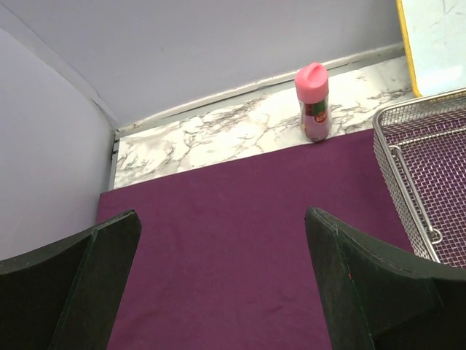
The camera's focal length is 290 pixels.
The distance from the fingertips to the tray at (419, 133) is 391 mm.
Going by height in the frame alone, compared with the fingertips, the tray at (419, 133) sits higher.
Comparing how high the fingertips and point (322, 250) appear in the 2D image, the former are higher.
